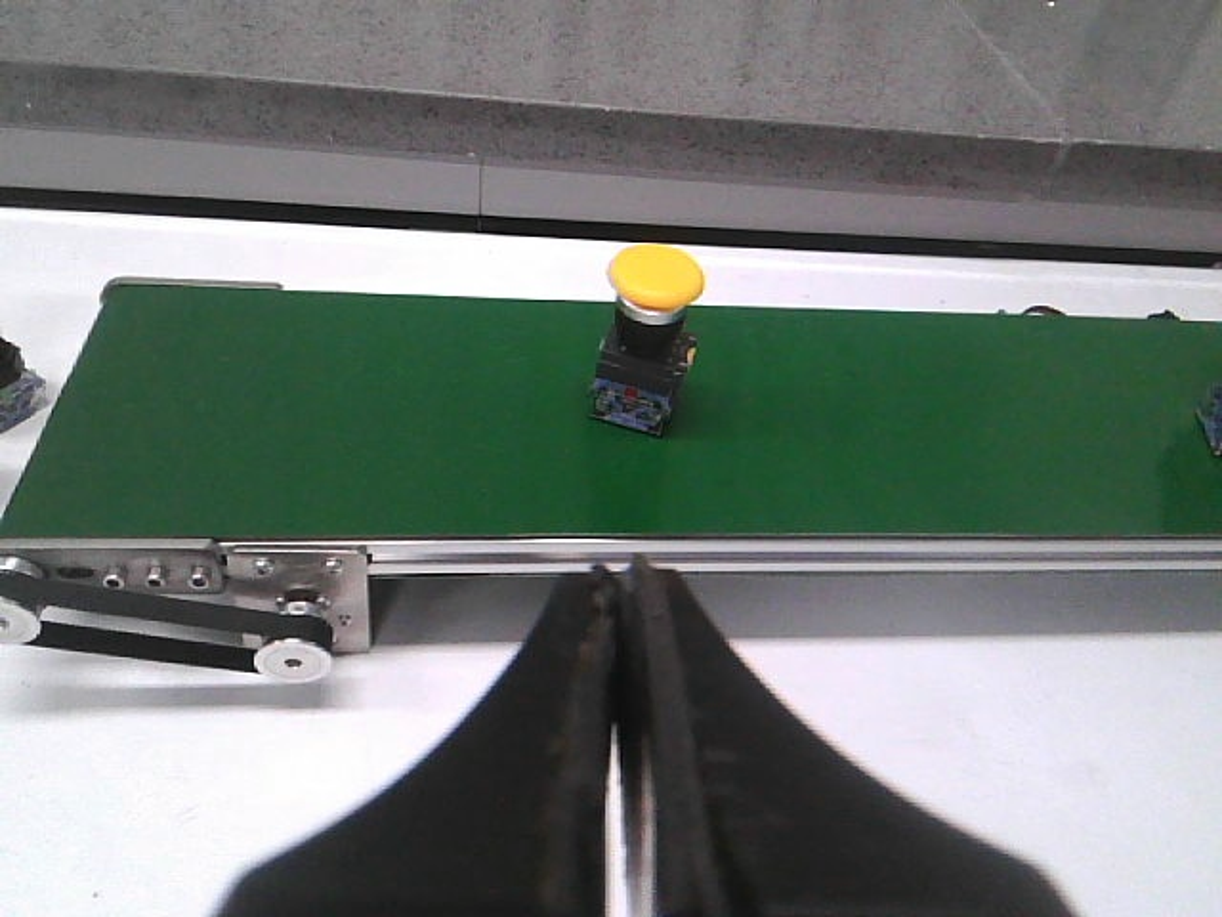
<question>The yellow button — how wide is it in reality? Give it in centimetres.</question>
<answer>3.6 cm.</answer>
